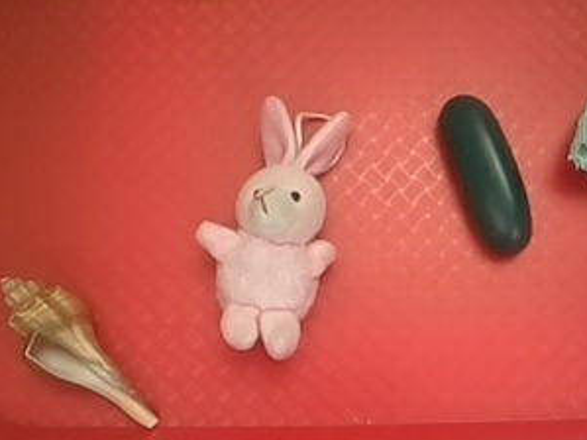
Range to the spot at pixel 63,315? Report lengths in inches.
11.7
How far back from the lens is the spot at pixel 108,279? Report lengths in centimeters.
31.8
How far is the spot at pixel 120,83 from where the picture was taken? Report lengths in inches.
13.2
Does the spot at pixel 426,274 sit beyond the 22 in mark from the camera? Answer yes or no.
no
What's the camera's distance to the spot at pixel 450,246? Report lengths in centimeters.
30.0
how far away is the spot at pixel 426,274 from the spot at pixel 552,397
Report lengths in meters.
0.082
